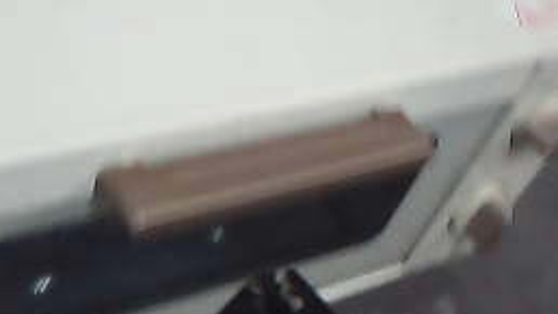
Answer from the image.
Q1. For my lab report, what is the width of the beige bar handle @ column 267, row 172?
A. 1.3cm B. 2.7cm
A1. B

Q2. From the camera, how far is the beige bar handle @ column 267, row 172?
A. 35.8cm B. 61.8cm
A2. A

